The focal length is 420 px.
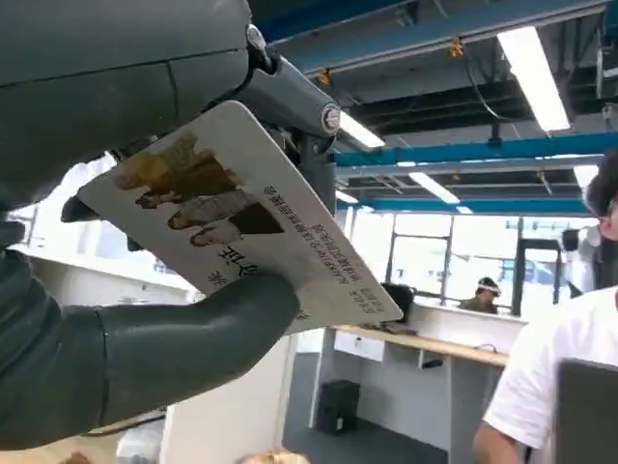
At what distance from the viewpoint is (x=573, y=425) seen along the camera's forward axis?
0.203 m

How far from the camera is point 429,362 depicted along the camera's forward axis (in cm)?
222.7

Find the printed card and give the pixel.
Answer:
[240,217]

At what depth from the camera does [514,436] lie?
28.07 inches

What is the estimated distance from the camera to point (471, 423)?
2.159 metres

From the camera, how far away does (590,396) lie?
0.198m
